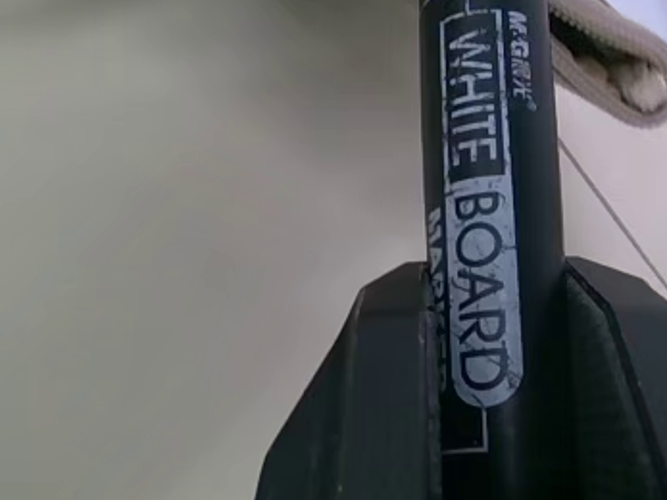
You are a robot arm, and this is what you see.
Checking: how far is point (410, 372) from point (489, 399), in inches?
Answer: 0.6 inches
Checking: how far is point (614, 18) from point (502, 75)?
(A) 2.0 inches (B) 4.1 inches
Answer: A
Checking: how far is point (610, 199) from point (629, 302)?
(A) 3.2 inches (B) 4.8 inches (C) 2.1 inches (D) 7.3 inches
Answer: D
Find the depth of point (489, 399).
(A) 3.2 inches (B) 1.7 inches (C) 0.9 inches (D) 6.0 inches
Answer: A
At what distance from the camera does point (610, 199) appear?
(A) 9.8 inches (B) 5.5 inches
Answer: A
